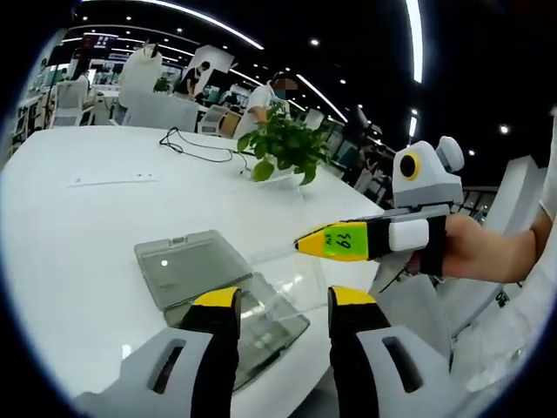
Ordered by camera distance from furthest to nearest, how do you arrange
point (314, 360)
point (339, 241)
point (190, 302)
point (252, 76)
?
point (252, 76)
point (314, 360)
point (190, 302)
point (339, 241)

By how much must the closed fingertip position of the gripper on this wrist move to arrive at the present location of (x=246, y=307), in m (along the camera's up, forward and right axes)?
(-0.093, 0.130, -0.058)

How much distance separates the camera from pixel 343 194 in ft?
4.025

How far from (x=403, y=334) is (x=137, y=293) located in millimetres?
284

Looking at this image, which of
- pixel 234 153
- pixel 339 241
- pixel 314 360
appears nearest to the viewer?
pixel 339 241

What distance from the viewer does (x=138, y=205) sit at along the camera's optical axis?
11.99 inches

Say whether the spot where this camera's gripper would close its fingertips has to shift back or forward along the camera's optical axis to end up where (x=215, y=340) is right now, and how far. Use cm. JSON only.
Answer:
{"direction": "back", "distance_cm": 6.0}

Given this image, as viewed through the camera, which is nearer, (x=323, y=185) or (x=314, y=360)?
(x=314, y=360)

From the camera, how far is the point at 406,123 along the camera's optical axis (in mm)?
3502

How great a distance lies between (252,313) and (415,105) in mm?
4491

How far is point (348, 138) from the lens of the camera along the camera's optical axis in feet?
6.175

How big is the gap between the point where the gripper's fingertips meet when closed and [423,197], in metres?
0.146

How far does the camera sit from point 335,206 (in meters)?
0.894

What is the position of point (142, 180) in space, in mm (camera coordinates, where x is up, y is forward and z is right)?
(71, 372, -367)

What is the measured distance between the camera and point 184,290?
7.79 inches

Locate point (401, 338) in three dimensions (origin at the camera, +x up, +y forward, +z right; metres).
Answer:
(-0.047, 0.043, 0.043)

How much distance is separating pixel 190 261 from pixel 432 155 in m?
0.335

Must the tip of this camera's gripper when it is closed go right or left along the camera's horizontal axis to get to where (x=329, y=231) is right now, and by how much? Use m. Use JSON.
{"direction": "right", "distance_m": 0.027}

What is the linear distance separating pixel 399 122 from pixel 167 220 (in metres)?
5.180

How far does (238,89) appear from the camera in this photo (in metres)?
4.366

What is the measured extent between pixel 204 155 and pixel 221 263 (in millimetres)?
595

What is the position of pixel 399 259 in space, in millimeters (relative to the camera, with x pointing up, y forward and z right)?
(-42, 122, 94)

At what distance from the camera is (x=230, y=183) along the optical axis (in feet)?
1.946

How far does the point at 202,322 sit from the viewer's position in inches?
2.58

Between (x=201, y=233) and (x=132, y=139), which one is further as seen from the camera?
(x=132, y=139)

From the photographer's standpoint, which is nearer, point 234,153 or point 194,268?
point 194,268

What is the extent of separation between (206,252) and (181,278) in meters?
0.074
